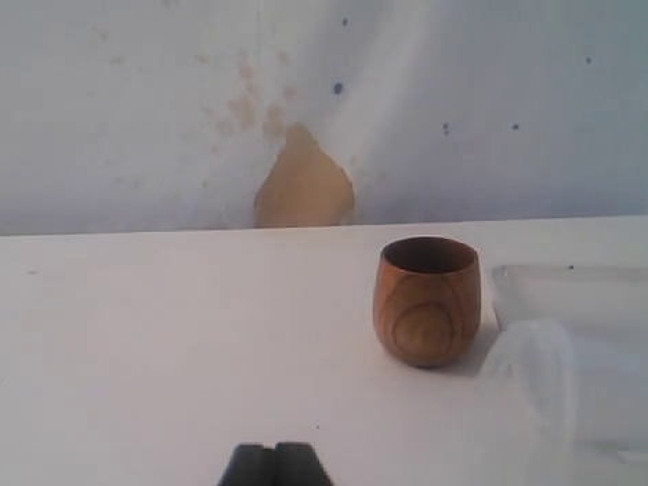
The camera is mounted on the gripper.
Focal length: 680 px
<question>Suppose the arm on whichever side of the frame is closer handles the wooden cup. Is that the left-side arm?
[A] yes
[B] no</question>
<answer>B</answer>
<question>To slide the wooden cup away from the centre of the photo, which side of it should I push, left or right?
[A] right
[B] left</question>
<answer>B</answer>
